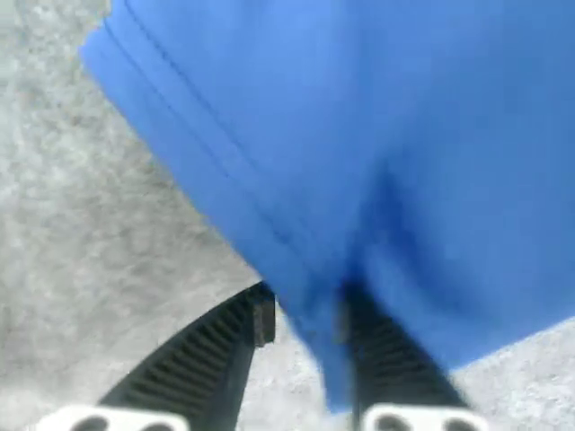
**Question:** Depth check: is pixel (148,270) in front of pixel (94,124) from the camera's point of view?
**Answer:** No.

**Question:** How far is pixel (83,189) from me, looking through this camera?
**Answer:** 0.156 m.

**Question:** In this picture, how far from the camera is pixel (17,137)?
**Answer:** 0.148 m.

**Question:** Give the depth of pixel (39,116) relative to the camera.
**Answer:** 0.145 m.

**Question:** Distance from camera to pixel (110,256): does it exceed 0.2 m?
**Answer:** No.

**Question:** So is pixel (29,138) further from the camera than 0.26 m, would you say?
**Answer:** No.

